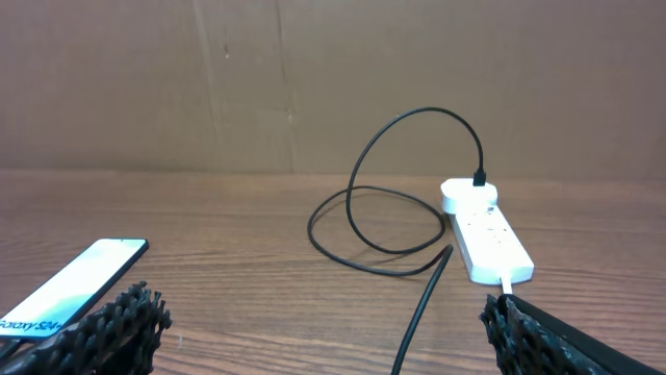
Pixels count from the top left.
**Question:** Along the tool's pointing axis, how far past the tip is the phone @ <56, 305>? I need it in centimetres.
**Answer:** 19.4 cm

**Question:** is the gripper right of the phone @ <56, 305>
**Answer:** Yes

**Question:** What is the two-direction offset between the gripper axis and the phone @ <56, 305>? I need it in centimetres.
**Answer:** 28.9 cm to the left, then 18.9 cm down

